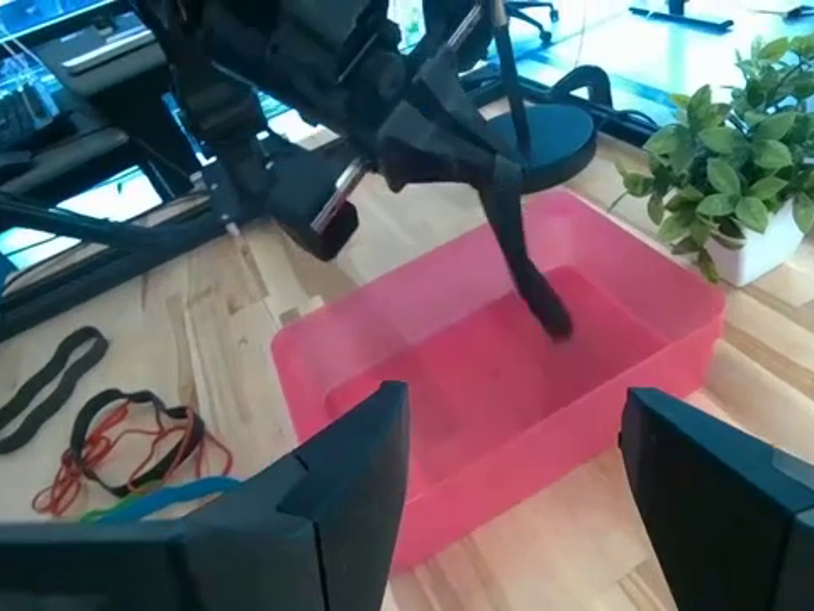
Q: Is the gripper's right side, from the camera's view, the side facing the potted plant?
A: Yes.
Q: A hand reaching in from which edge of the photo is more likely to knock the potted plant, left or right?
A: Right.
